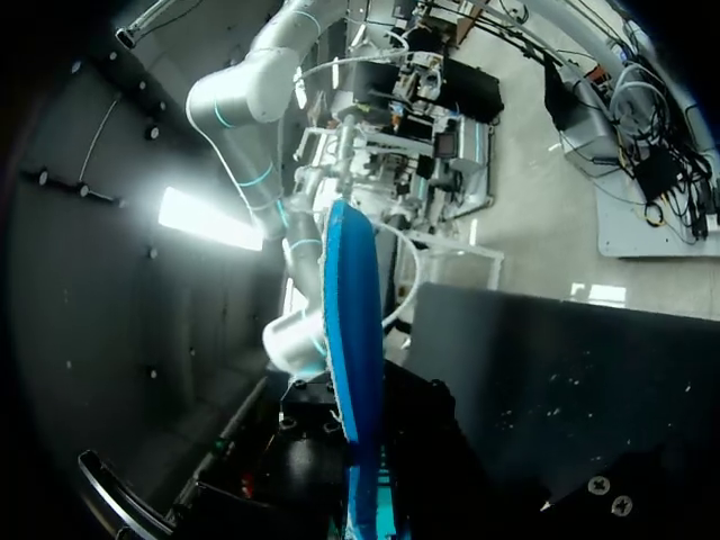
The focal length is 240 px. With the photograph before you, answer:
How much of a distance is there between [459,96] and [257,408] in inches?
236.42

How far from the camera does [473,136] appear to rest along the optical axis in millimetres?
1493

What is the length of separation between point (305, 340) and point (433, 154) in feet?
5.858

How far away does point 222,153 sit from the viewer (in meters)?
0.347

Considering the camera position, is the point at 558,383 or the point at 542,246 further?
the point at 542,246

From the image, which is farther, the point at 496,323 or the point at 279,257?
the point at 279,257

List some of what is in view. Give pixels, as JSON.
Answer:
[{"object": "insole", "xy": [350, 339]}]

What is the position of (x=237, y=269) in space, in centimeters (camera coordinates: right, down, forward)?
(-245.1, -14.7, 407.4)

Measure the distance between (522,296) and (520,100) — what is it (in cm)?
175.3

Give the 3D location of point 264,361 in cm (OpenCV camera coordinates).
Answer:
(-251.3, 208.8, 525.3)

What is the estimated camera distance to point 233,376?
407.3 centimetres

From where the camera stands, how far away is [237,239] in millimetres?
2851

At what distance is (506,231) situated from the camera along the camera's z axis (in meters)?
1.311

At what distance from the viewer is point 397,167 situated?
144.86 inches

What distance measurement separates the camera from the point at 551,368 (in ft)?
0.573

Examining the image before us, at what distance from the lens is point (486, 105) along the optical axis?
4.449 feet

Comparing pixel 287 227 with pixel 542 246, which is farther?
pixel 542 246

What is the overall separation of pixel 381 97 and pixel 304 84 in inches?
134.41
